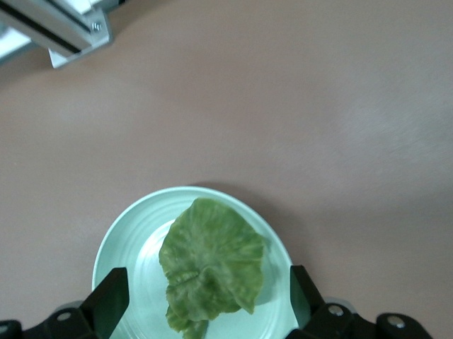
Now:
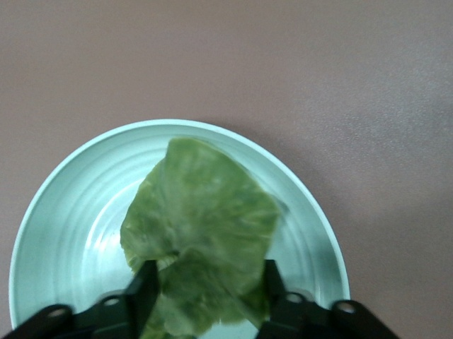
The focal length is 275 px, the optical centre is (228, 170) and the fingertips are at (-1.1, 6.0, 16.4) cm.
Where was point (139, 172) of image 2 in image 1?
[171, 215]
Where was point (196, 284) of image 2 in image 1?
[211, 289]
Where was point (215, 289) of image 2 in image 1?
[222, 291]
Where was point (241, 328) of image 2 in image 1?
[236, 313]
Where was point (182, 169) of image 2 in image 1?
[205, 218]
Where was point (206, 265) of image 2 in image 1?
[217, 278]
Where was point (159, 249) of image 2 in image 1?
[186, 267]
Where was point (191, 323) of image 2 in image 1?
[206, 313]
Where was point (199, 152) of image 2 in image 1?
[215, 208]
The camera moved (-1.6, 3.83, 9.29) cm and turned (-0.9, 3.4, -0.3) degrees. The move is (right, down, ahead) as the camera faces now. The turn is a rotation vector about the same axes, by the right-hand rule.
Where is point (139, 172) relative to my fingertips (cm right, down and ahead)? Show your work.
Match in image 1: (171, 215)
Lens distortion: small
Corrected for the turn = (171, 215) rotated by (0.9, -3.4, 0.3) degrees = (154, 211)
Disparity in y = 211 - 172 = 39 px
Pixels from centre = 211 - 170 = 41 px
Depth = (focal length · move down - pixels from centre · move ahead) / disparity = (275 · 3.83 - 41 · 9.29) / 39 = (1053.25 - 380.89) / 39 = 672.36 / 39 = 17.2 cm
Right of the camera = (x - centre x) · depth / focal length = (139 - 228) · 17.2 / 275 = -5.6 cm
Down from the camera = (y - centre y) · depth / focal length = (172 - 170) · 17.2 / 275 = 0.1 cm
From the fingertips = (right, down, depth) - fingertips = (-5.6, 0.1, 17.2) - (-1.1, 6.0, 16.4) = (-4.5, -5.9, 0.8) cm
Between the fingers? no
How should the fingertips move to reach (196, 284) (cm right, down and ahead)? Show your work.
Match in image 1: (211, 289)
Lens distortion: small
Corrected for the turn = (211, 289) rotated by (0.9, -3.4, 0.3) degrees = (194, 284)
Disparity in x = 194 - 196 = -2 px, too small to triangulate
Estimated depth ≈ 14.8 cm
Right of the camera = (x - centre x) · depth / focal length = (196 - 228) · 14.8 / 275 = -1.7 cm
Down from the camera = (y - centre y) · depth / focal length = (284 - 170) · 14.8 / 275 = 6.1 cm
From the fingertips = (right, down, depth) - fingertips = (-1.7, 6.1, 14.8) - (-1.1, 6.0, 16.4) = (-0.6, 0.1, -1.6) cm
Between the fingers? yes
